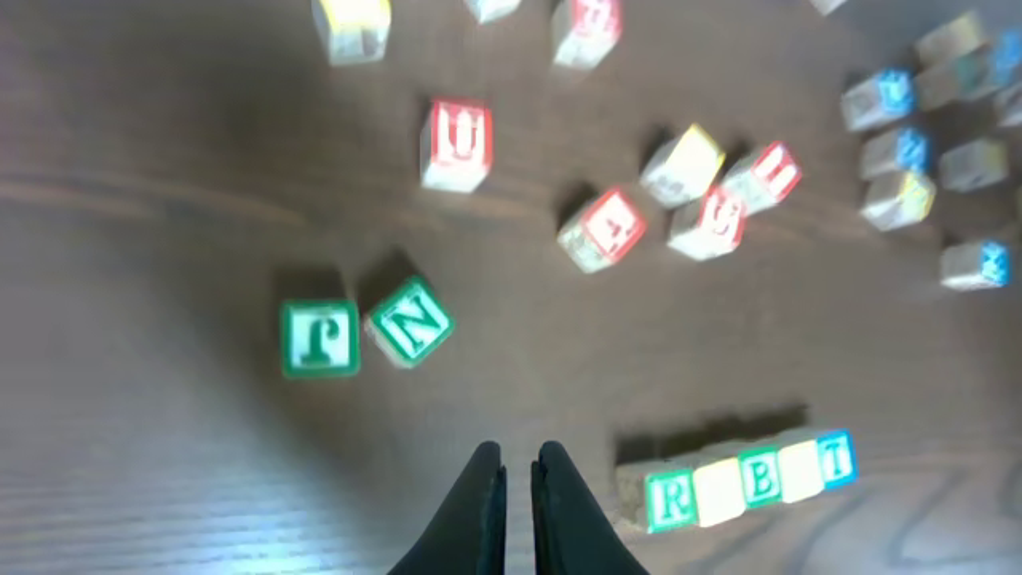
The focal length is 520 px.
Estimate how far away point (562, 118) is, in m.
0.316
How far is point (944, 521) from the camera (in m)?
0.390
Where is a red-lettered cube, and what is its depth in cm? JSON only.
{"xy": [708, 222], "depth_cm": 30.6}
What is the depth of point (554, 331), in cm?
29.3
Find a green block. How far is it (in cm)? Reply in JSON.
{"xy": [409, 326], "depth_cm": 23.4}
